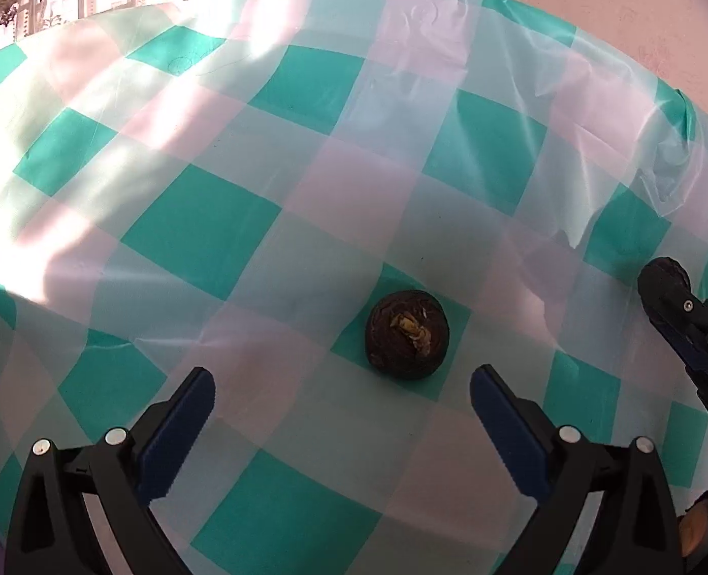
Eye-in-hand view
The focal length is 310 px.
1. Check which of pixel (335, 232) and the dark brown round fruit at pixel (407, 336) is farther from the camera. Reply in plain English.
It's pixel (335, 232).
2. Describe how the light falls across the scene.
Bright patches of light fall on the left and upper left, while the rest is in softer shade.
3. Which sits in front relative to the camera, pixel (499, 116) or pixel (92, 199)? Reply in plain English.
Pixel (92, 199) is closest.
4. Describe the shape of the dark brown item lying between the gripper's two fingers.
Round, like a slightly flattened ball
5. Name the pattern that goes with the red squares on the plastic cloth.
The darker squares are green, not red; it's a checked pattern
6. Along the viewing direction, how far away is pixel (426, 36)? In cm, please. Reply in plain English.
13.4 centimeters.
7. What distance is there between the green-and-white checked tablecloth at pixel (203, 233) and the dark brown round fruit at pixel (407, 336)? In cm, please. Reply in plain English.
Approximately 10.2 centimeters.
